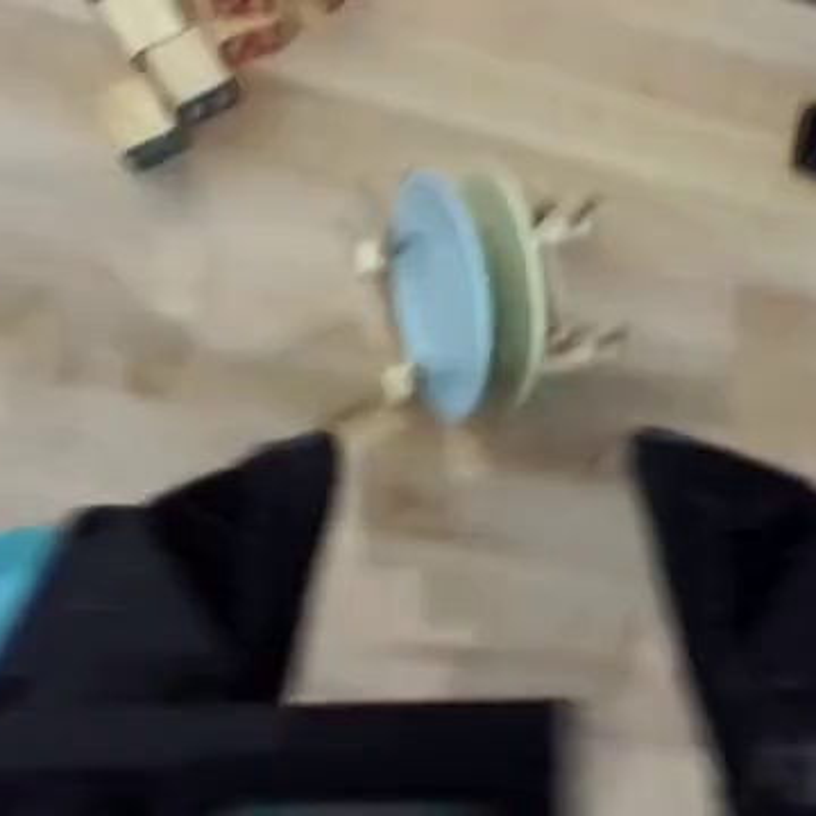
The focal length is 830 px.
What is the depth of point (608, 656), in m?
0.448
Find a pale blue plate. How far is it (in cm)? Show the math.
Location: (438, 259)
Endpoints: (434, 174), (450, 420)
Size in pixels = sqrt((450 - 434)^2 + (420 - 174)^2) = 247 px
Physical size: about 10.8 cm
Depth = focal length * physical size / size in pixels = 830 * 10.8 / 247 = 36.3 cm
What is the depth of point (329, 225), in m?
0.434
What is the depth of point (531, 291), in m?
0.341
